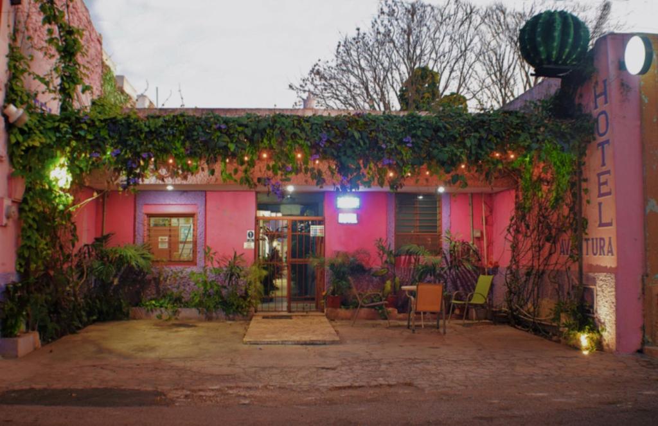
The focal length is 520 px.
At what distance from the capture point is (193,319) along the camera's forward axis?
11.1m

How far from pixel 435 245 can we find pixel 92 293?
762 centimetres

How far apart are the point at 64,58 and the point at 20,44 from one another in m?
0.71

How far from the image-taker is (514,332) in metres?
9.80

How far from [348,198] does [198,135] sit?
191 inches

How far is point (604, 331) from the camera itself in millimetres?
7883

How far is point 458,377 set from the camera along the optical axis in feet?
21.4

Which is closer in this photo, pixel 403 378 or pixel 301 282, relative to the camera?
pixel 403 378

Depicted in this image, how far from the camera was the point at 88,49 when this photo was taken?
1048 cm

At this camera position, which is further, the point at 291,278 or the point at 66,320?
the point at 291,278

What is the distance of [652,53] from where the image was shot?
24.1 feet

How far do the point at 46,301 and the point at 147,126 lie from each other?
3.29 meters

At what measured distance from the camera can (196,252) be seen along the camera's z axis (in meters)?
11.7

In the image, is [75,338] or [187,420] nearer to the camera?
[187,420]

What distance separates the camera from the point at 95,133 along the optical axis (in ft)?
25.8

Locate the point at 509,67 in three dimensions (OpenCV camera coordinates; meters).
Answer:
(7.16, -5.80, 20.64)

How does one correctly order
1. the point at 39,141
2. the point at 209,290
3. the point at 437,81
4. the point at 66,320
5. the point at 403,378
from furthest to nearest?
the point at 437,81, the point at 209,290, the point at 66,320, the point at 39,141, the point at 403,378

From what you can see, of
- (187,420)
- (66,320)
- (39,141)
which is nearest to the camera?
(187,420)

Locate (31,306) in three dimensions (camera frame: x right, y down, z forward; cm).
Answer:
(-445, 141, 779)

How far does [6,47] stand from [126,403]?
5.45 metres

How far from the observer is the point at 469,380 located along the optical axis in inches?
251

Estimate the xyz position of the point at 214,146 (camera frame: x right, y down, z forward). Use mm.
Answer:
(-1741, -1015, 7887)

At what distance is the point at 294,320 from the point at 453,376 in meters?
4.76
